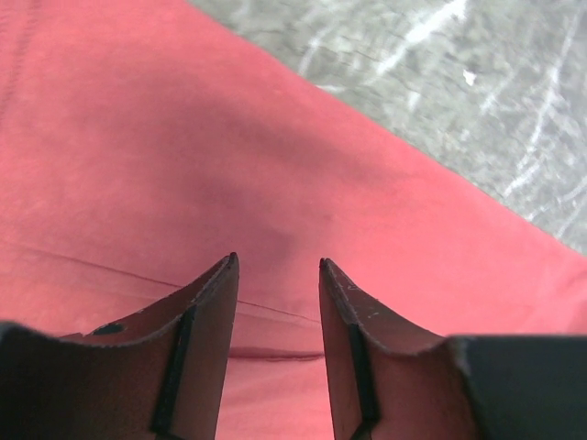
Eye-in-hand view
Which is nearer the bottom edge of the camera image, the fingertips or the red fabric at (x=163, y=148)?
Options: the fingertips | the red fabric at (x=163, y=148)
the fingertips
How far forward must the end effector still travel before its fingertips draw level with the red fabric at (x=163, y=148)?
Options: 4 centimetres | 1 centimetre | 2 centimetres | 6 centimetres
4 centimetres
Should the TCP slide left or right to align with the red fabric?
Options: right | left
left
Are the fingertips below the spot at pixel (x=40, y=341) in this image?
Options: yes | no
no
